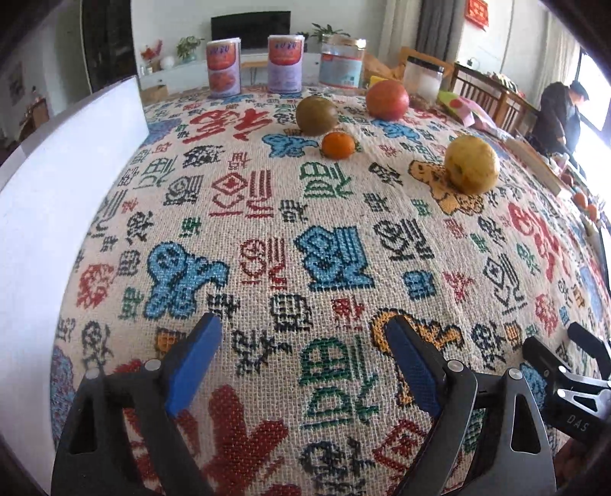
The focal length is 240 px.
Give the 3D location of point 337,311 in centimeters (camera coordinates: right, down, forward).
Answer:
(2.0, 3.3, 12.6)

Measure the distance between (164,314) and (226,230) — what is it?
7.1 centimetres

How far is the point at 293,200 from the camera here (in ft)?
0.58

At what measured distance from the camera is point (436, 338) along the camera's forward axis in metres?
0.12

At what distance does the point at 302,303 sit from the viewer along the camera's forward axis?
12.8 centimetres

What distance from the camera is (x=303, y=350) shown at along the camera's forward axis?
11.3 centimetres

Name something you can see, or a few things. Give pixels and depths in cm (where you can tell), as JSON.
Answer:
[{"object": "yellow fruit", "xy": [471, 163], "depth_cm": 17.0}, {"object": "red fruit", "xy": [387, 99], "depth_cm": 26.8}, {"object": "patterned tablecloth", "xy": [305, 213], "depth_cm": 17.1}, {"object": "white board", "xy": [64, 198]}, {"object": "green-brown fruit", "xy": [316, 115], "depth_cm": 22.2}]

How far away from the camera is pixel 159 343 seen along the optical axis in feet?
0.35

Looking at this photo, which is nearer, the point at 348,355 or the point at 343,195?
the point at 348,355

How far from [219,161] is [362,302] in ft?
0.61

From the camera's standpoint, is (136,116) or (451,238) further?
(136,116)

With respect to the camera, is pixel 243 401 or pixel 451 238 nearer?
pixel 243 401

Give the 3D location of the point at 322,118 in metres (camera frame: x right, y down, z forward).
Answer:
(0.022, -0.144, 0.224)

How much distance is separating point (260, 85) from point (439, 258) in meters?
0.48

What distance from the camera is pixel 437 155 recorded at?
0.25 m

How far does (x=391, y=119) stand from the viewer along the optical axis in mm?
296

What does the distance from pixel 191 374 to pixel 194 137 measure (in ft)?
0.89

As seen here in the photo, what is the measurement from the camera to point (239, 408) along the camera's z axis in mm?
92
